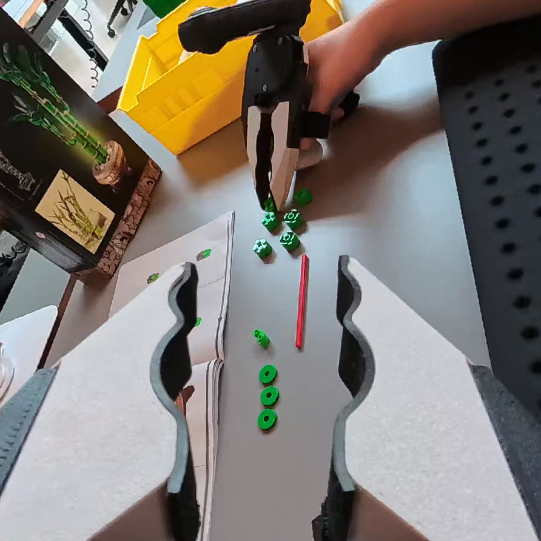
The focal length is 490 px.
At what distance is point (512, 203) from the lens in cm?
33.3

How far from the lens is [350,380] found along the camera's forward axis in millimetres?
107

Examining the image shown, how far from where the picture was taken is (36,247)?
59.9 cm

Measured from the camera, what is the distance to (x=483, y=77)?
0.42 metres

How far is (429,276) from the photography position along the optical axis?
36.0 cm

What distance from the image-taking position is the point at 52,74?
0.60 m

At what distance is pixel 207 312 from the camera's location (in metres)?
0.47

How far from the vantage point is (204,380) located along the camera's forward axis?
1.332ft

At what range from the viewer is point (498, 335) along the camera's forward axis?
0.935 feet
